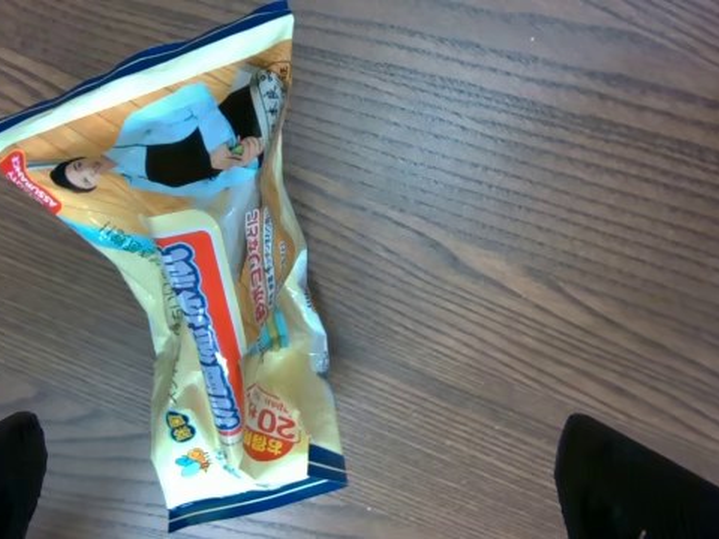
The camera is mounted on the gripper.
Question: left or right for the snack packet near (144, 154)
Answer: left

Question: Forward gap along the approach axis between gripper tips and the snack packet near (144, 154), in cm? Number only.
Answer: 10.4

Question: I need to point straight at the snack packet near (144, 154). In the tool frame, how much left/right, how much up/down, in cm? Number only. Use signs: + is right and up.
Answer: (-5.3, 3.3)

